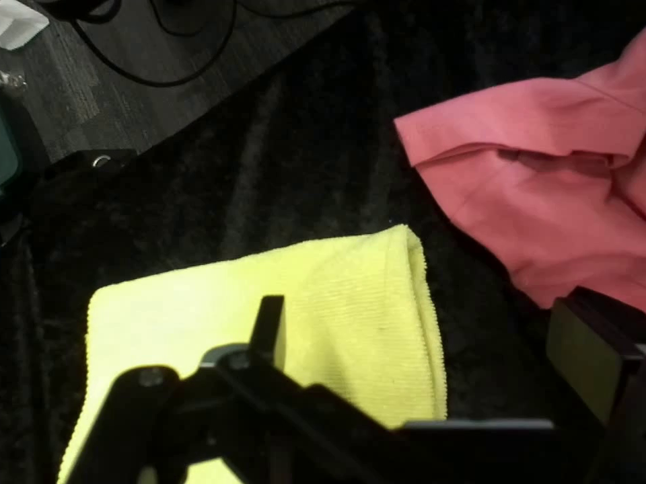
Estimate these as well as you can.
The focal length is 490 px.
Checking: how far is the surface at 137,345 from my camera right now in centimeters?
Its depth is about 23.6 centimeters.

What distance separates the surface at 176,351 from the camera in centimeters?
Around 23.2 centimeters.

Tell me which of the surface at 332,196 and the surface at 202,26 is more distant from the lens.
I'd go with the surface at 202,26.

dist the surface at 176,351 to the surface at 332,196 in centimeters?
Looks like 10.9 centimeters.

